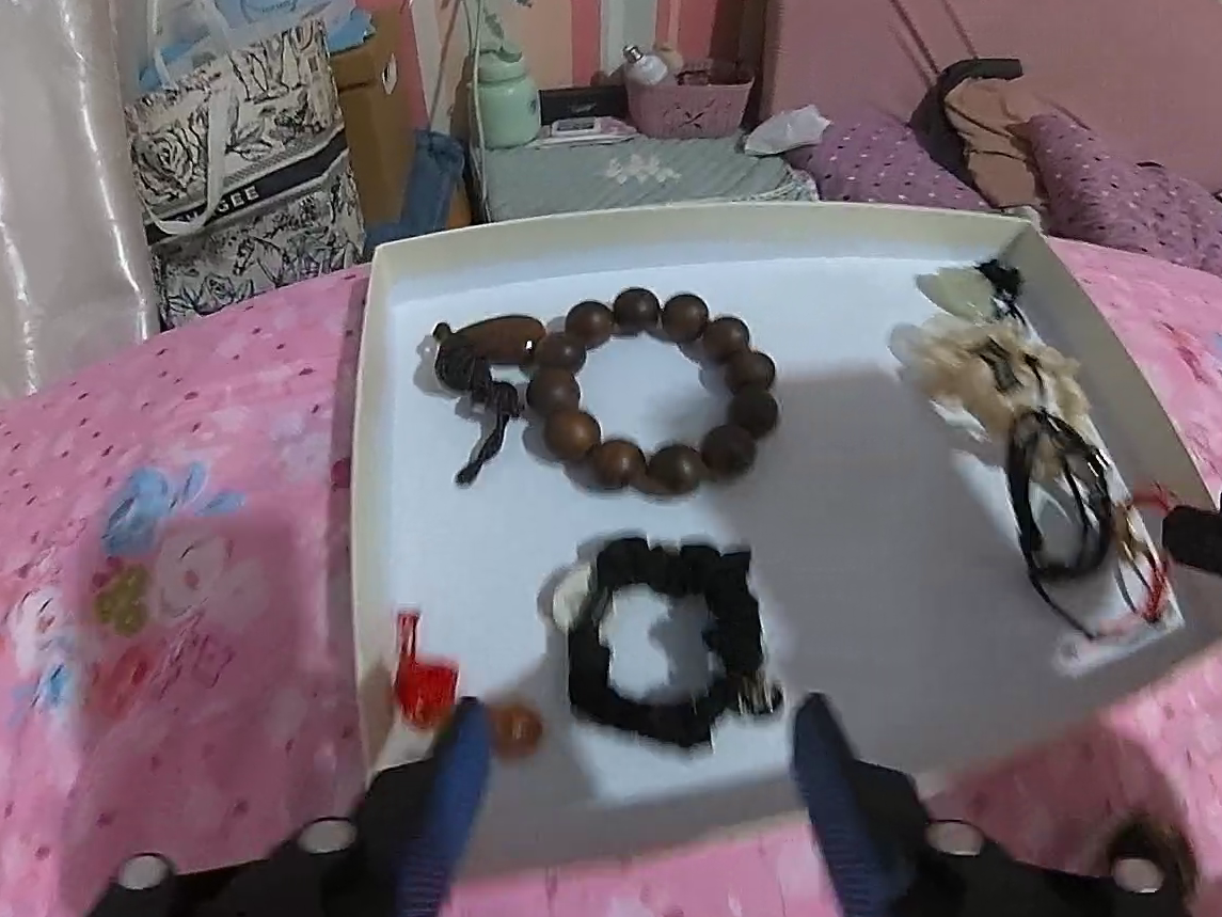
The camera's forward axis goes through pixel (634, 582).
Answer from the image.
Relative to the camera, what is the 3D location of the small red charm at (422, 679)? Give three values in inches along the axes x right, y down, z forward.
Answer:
(-2.5, 1.5, 7.3)
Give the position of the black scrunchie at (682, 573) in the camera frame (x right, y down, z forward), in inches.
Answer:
(0.5, 0.3, 7.9)
